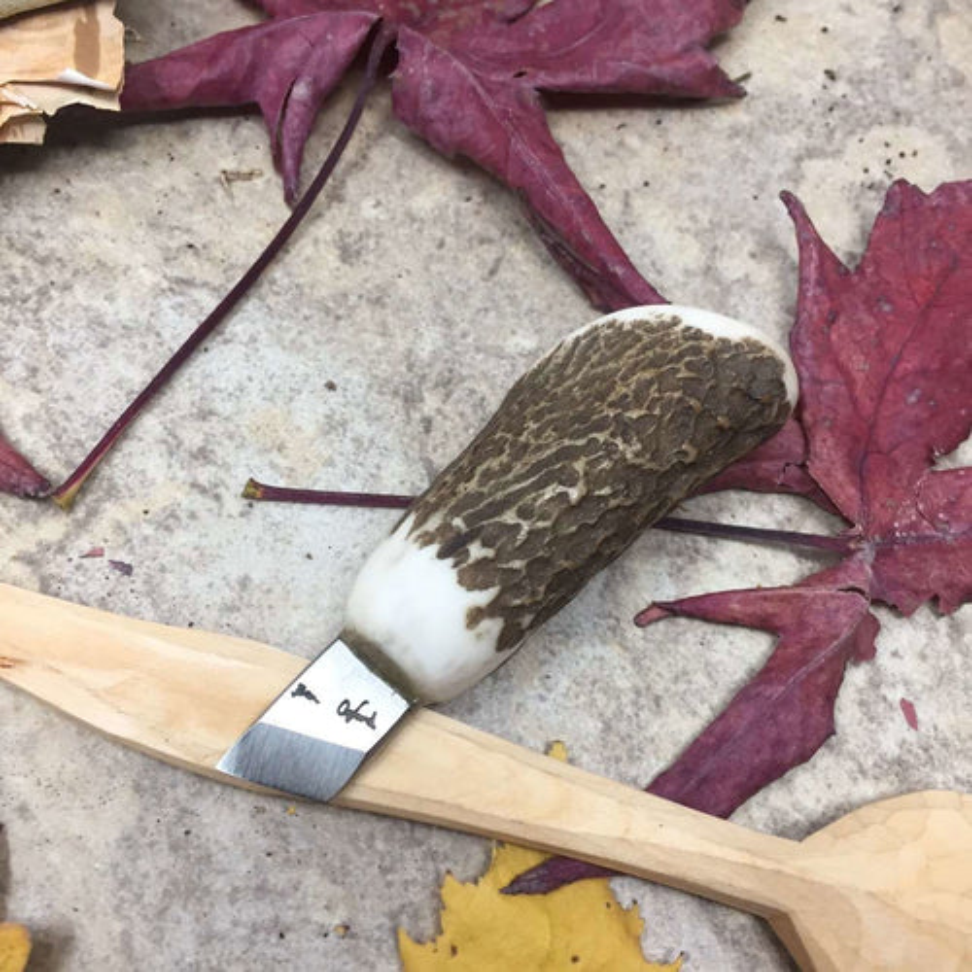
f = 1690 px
1. need width of the autumn leaf at (529, 926)
Report lengths in cm.
About 6.0 cm
